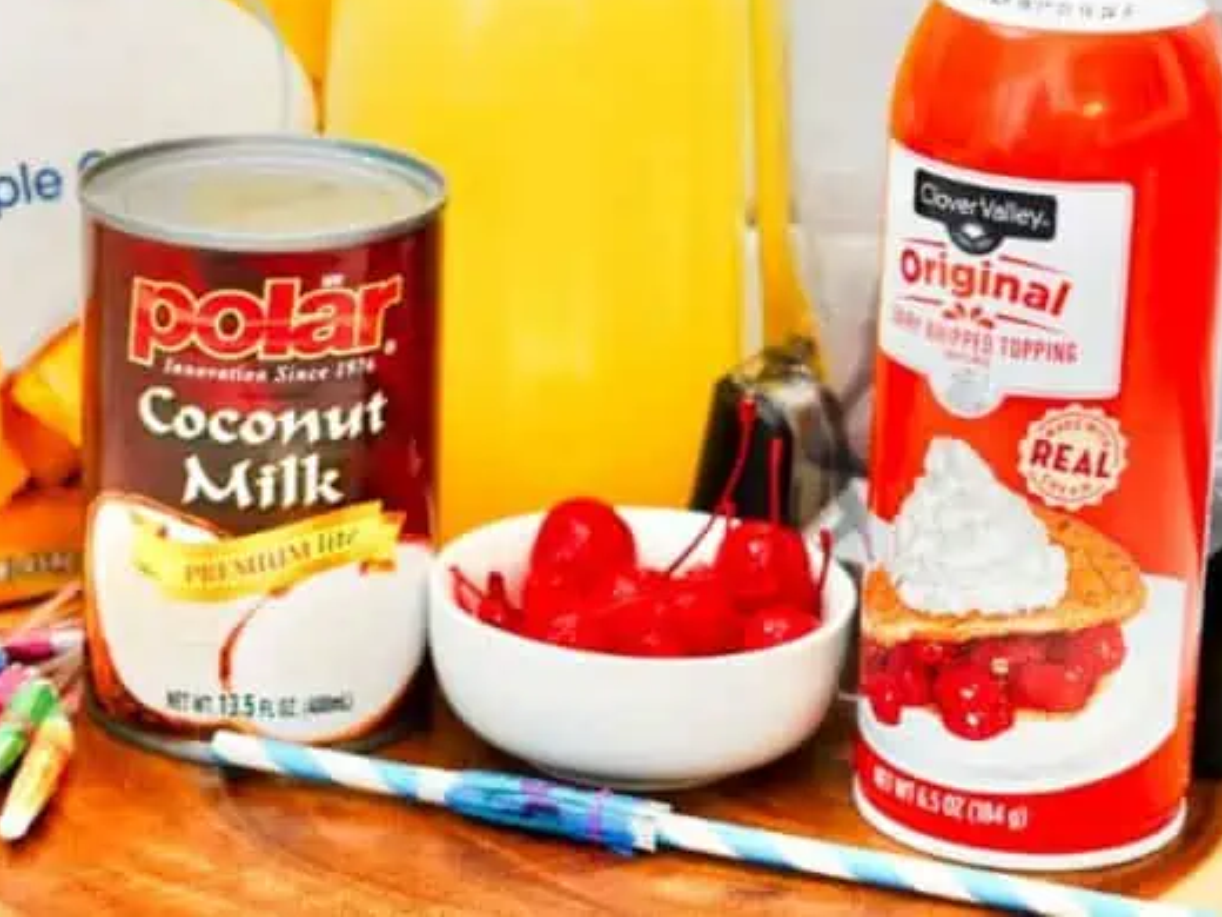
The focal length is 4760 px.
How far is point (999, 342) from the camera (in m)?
0.913
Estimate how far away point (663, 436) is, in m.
1.061
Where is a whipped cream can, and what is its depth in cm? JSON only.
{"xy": [1046, 360], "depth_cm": 91.2}
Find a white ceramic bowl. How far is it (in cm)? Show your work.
Location: (621, 687)
Edge pixels: (428, 643), (828, 706)
Size in the image = √((828 - 428)² + (706 - 643)²) = 405 px
Real size ≈ 8.1 cm
Distance from the camera = focal length · real size / size in the image = 4760 · 8.1 / 405 = 95.2 cm
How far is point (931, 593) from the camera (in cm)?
93.3
